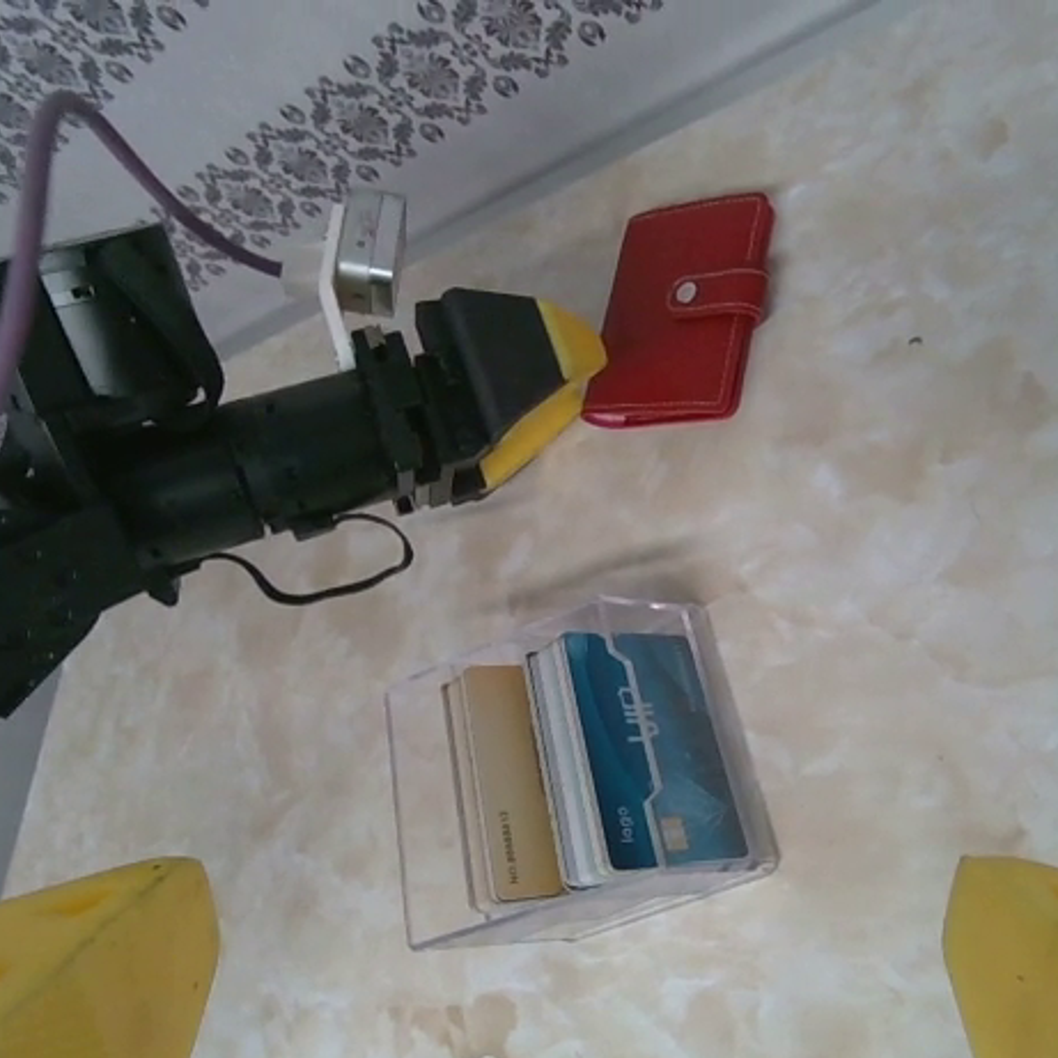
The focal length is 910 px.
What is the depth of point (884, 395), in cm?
33.9
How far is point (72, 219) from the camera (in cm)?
63.0
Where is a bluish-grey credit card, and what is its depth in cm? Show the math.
Position in the image: (659, 779)
Opposite edges: (630, 634), (680, 863)
Span in pixels = √((680 − 630)² + (863 − 634)²) = 234 px
True span ≈ 8.4 cm
Distance = focal length × true span ÷ span in pixels = 910 × 8.4 ÷ 234 = 32.7 cm
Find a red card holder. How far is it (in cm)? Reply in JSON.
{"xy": [691, 285], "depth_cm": 39.1}
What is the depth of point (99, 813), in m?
0.623
